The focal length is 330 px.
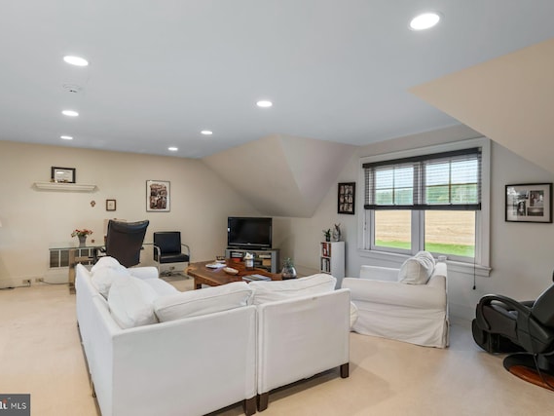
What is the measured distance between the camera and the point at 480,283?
394 cm

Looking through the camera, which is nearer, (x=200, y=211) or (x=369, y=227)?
(x=369, y=227)

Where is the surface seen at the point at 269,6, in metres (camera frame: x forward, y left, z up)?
(1.75, 0.04, 1.06)

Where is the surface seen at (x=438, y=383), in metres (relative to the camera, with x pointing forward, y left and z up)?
(2.59, -1.26, -1.36)

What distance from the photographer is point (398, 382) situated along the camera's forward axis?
260 cm

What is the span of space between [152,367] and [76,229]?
4.96 meters

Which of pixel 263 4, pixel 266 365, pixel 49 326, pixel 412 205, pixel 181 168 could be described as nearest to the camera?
pixel 263 4

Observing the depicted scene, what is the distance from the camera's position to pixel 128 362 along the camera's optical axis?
172 cm

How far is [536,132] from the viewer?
109 inches

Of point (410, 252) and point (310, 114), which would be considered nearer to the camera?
point (310, 114)

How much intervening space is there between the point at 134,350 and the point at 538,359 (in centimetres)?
316

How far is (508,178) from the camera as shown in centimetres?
372

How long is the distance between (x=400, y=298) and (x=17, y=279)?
5874 mm

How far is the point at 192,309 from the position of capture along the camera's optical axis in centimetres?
203

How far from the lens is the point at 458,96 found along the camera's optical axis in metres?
2.80

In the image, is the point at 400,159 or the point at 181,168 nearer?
the point at 400,159

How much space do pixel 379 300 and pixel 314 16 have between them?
2734 mm

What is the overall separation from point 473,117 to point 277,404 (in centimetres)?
283

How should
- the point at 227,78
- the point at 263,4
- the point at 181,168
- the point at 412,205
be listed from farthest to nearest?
the point at 181,168, the point at 412,205, the point at 227,78, the point at 263,4

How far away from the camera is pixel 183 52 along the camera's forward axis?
7.49ft

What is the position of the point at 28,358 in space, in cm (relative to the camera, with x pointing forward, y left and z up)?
(293, 220, -133)

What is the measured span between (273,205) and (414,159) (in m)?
3.13

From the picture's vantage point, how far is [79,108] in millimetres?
3579
